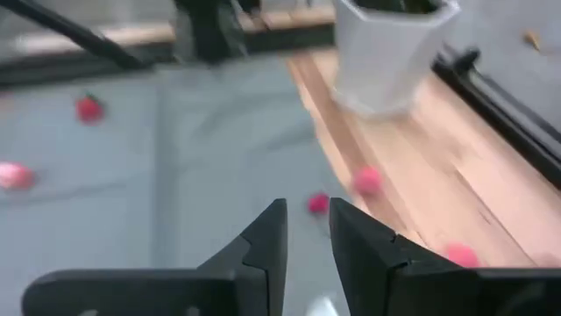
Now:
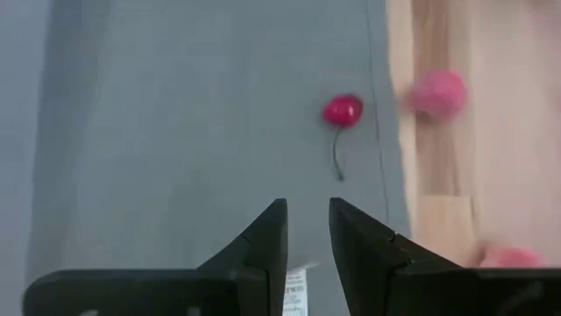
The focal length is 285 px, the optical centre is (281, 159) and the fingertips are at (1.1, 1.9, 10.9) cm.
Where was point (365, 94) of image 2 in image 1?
[326, 190]
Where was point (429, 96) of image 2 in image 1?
[362, 181]
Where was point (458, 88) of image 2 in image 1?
[378, 175]
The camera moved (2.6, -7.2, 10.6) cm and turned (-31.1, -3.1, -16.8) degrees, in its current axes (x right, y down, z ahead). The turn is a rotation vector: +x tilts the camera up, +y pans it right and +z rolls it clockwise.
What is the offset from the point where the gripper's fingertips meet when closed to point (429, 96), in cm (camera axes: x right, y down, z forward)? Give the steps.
In image 1: (362, 181)
Lens distortion: small
With the camera's turn undone = (362, 181) rotated by (31.1, 3.1, 16.8) degrees = (401, 47)
Parallax in y = 47 − 96 = -49 px
Pixels from centre = 47 − 159 = -112 px
Depth = (focal length × move down − pixels from centre × move ahead) ÷ parallax = (285 × (-7.2) − (-112) × 10.6) ÷ (-49) = (-2052 − (-1187.2)) ÷ (-49) = -864.8 ÷ (-49) = 17.6 cm
Right of the camera ≈ 9.3 cm
Down from the camera ≈ -4.0 cm
From the fingertips = (right, down, depth) − fingertips = (9.3, -4.0, 17.6) − (1.1, 1.9, 10.9) = (8.2, -5.9, 6.7) cm
Is that point where the fingertips would close? no
